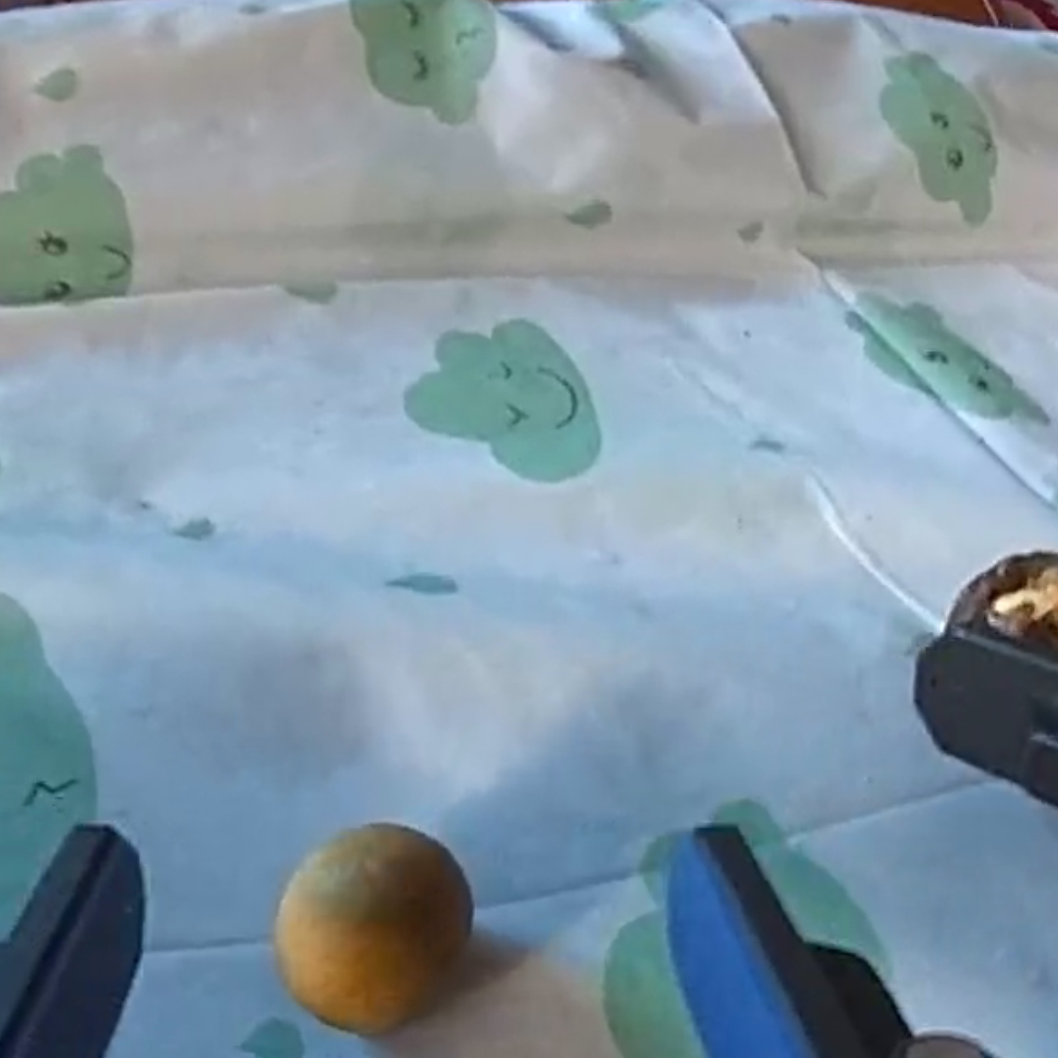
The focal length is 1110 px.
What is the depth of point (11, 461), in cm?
23.4
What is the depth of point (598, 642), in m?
0.197
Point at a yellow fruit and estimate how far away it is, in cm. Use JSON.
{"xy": [375, 928], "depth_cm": 13.6}
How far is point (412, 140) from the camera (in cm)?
29.8
